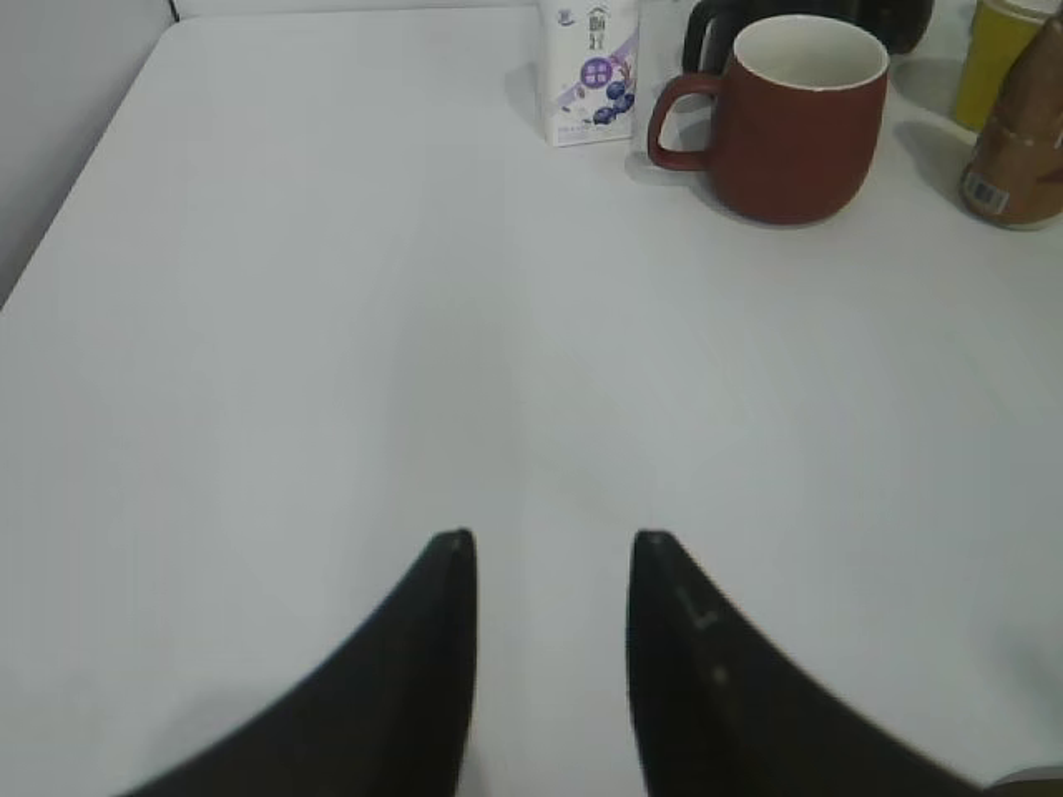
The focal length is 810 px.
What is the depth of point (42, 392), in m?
0.38
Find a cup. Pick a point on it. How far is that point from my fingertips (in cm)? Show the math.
Where the fingertips would meet: at (550, 611), depth ≈ 12.0 cm
Cup: at (799, 92), depth ≈ 38.9 cm
Forward = object depth - fingertip depth = 38.9 - 12.0 = 26.9 cm
Right of the fingertips ≈ 12.4 cm
Down from the fingertips ≈ -16.7 cm
Total distance = √(forward² + right² + down²) = √(26.9² + 12.4² + (-16.7)²) = 34.0 cm
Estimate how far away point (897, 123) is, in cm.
52.2
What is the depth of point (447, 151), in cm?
51.2
